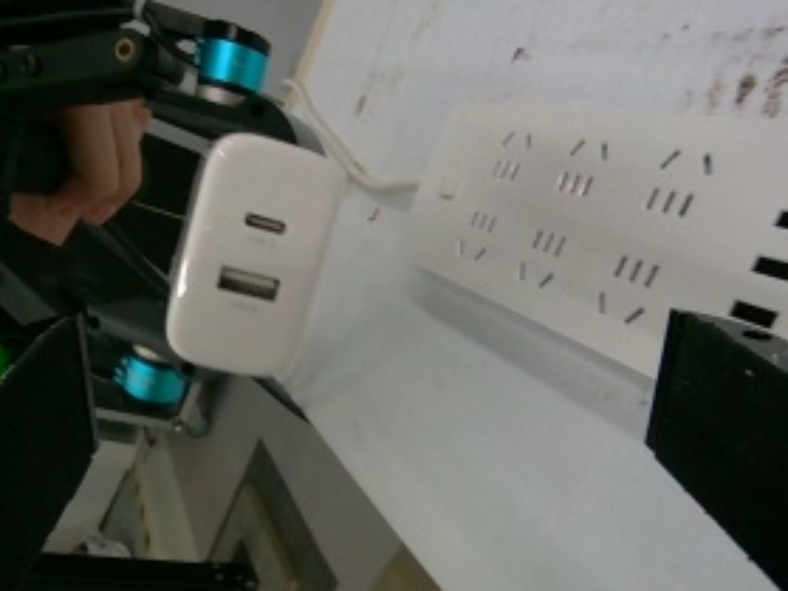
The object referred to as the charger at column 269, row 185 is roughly 47 millimeters long.
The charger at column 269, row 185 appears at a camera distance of 118 millimeters.
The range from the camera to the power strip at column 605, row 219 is 225 millimeters.
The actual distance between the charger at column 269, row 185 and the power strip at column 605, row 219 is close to 159 millimeters.
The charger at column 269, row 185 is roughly 27 millimeters across.
